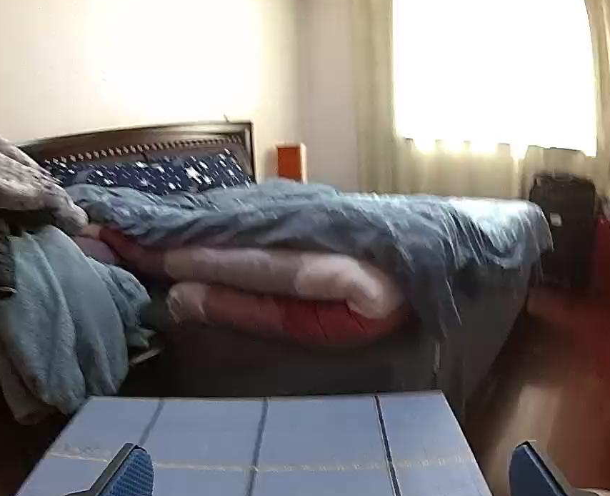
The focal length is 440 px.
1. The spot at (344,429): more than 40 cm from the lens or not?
yes
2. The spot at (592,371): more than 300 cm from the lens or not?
no
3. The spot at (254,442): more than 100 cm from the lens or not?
no
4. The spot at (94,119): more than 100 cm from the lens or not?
yes
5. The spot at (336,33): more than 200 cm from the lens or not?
yes
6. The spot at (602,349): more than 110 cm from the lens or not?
yes
